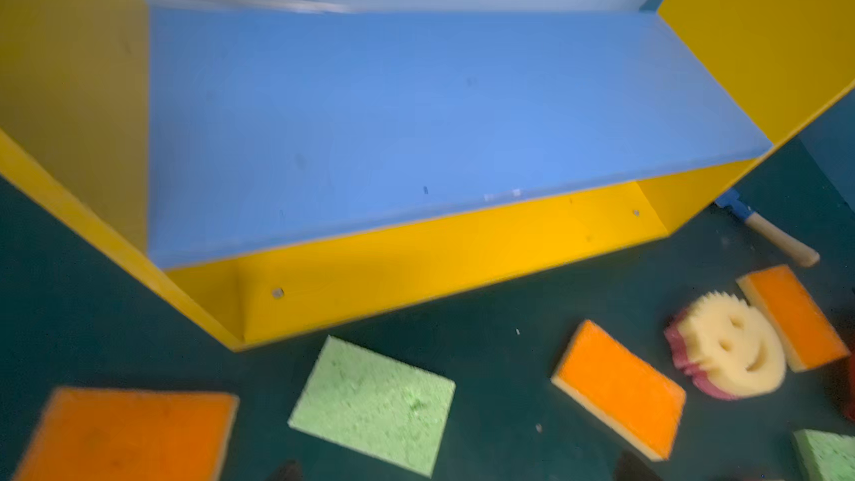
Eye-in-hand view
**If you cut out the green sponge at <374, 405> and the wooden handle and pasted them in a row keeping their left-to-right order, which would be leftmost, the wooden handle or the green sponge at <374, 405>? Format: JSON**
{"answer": "the green sponge"}

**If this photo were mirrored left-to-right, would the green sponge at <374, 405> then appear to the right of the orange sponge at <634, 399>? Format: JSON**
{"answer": "yes"}

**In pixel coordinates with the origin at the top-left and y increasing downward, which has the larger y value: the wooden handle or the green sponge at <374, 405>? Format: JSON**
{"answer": "the green sponge"}

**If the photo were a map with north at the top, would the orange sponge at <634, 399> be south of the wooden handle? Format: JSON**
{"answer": "yes"}

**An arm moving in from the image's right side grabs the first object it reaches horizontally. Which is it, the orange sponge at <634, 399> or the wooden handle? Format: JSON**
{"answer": "the wooden handle"}

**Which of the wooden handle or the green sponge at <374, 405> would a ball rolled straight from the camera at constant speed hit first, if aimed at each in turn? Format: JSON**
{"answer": "the green sponge"}

